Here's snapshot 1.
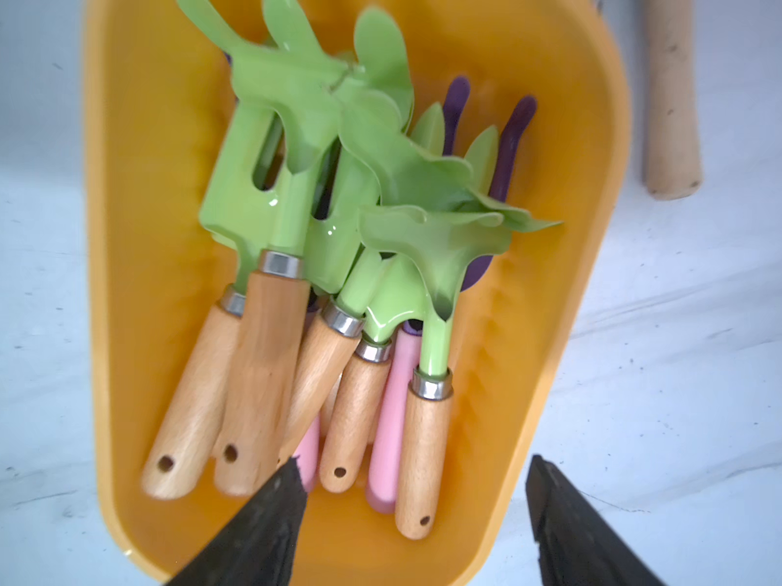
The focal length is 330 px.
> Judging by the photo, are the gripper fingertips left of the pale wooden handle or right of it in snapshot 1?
left
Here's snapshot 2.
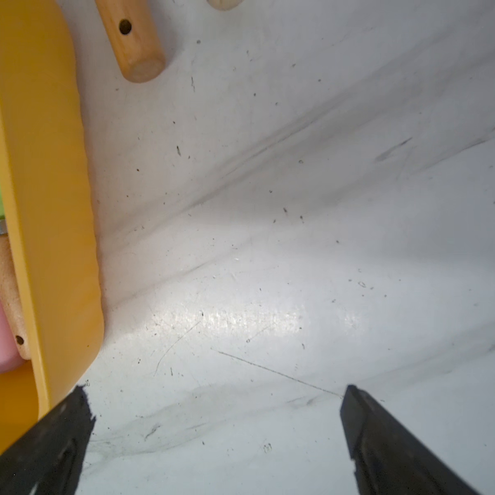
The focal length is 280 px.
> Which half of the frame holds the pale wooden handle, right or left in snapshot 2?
left
